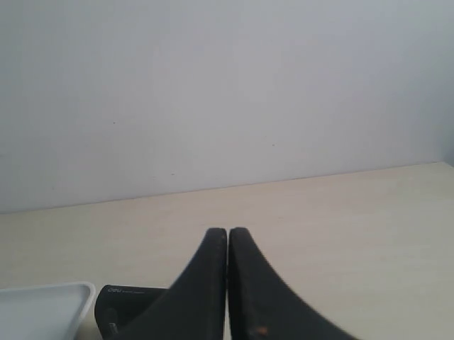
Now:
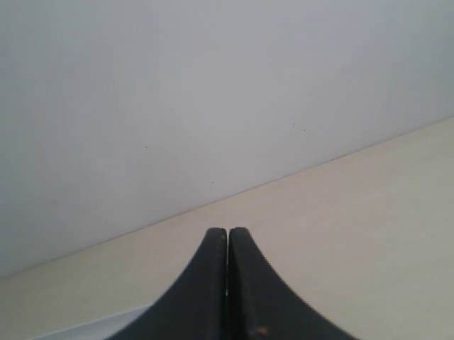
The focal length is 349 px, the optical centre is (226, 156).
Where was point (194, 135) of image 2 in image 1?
[165, 123]
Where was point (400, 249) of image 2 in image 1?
[337, 277]
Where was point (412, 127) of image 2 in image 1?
[369, 165]
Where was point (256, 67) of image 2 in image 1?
[242, 73]
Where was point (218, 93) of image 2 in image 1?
[200, 88]
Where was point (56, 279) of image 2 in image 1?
out of view
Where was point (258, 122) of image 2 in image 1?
[231, 126]
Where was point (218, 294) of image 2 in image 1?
on the gripper
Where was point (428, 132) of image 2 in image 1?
[382, 174]
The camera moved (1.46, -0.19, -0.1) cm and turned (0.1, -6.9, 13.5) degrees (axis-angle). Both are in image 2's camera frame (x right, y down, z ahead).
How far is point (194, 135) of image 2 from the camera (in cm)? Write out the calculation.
In image 1: (165, 123)
Lens distortion: small
Without the rotation = (165, 123) rotated by (-0.1, 6.9, -13.5) degrees = (201, 134)
Disparity in x = 201 - 194 = 7 px, too small to triangulate
Depth by eye ~ 65.0 cm
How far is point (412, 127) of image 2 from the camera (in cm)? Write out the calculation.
In image 1: (369, 165)
Lens distortion: small
Without the rotation = (369, 165) rotated by (-0.1, 6.9, -13.5) degrees = (419, 125)
Disparity in x = 419 - 412 = 7 px, too small to triangulate
Depth by eye ~ 65.3 cm
